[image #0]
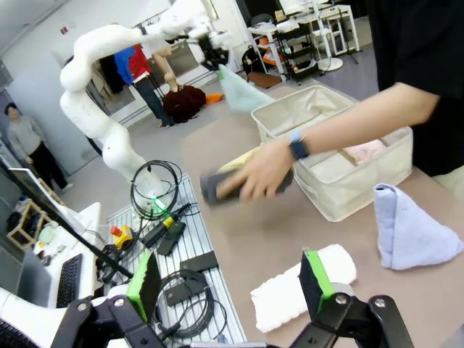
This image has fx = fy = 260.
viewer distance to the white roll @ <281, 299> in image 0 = 0.454 m
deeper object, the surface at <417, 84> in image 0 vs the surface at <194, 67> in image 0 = the surface at <194, 67> in image 0
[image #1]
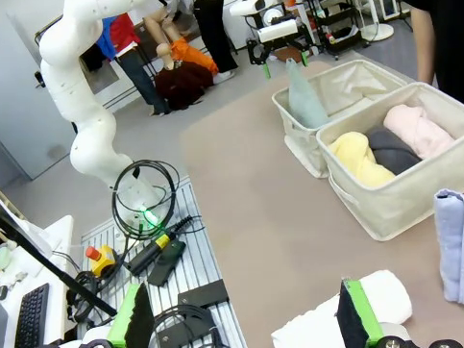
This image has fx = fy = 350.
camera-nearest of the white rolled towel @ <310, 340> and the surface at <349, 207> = the white rolled towel @ <310, 340>
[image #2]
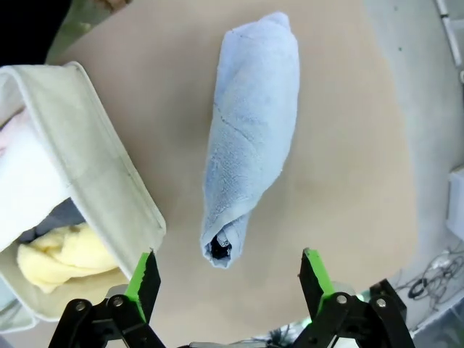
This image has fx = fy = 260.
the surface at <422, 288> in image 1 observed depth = 0.488 m
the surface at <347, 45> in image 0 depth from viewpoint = 3.201 m
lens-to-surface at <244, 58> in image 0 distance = 3.627 m
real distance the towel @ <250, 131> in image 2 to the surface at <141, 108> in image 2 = 0.181 m
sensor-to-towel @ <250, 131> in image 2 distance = 0.196 m
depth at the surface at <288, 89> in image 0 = 1.178 m
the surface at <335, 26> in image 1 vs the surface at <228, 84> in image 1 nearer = the surface at <335, 26> in image 1
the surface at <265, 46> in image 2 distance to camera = 0.237 m
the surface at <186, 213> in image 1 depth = 1.118 m
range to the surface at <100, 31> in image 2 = 0.270 m
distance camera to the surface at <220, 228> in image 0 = 0.736 m
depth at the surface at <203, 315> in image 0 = 0.699 m
